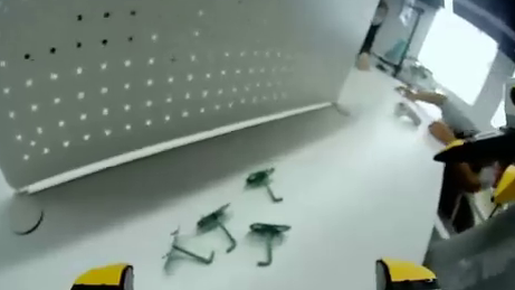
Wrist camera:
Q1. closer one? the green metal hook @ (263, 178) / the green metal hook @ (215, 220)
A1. the green metal hook @ (215, 220)

